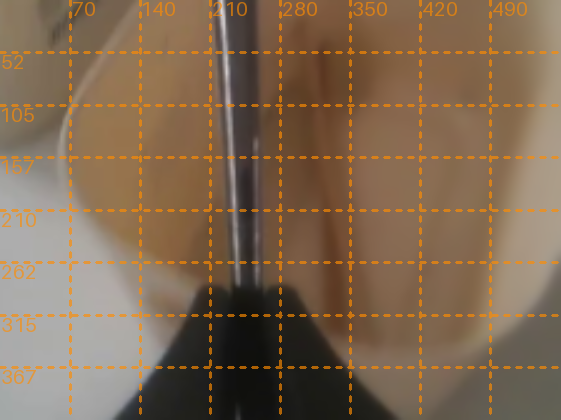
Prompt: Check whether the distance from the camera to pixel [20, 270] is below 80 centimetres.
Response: Yes.

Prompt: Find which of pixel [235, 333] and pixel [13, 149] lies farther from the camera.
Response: pixel [13, 149]

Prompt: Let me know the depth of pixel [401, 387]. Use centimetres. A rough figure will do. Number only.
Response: 22

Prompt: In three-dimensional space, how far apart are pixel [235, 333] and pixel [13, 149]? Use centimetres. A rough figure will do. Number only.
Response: 38

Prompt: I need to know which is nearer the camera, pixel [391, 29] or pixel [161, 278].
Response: pixel [161, 278]

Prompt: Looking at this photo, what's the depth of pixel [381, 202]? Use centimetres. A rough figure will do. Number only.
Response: 42

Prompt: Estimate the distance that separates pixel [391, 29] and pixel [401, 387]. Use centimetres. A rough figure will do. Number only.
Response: 27

